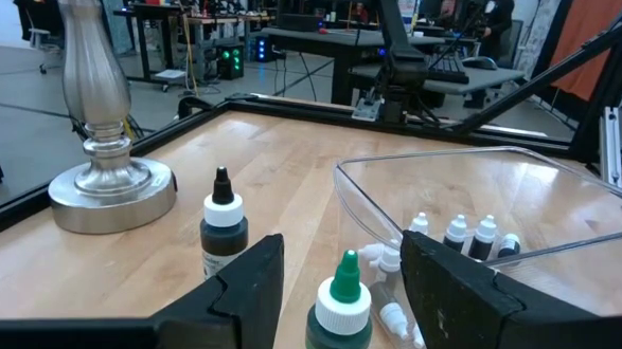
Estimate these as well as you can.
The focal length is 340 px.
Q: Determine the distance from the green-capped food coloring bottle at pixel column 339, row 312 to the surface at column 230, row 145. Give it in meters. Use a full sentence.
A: The vector from the green-capped food coloring bottle at pixel column 339, row 312 to the surface at column 230, row 145 has a length of 0.457 meters.
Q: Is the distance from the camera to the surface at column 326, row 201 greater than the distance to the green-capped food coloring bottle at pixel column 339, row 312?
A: yes
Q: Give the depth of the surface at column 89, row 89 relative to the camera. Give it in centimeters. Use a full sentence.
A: The depth of the surface at column 89, row 89 is 31.5 centimeters.
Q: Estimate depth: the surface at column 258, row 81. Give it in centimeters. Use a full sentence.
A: The surface at column 258, row 81 is at a depth of 378.2 centimeters.
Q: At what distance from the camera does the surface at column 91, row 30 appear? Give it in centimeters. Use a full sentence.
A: The range from the camera to the surface at column 91, row 30 is 30.4 centimeters.
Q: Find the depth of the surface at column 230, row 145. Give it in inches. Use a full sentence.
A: The camera sees the surface at column 230, row 145 at a depth of 22.6 inches.
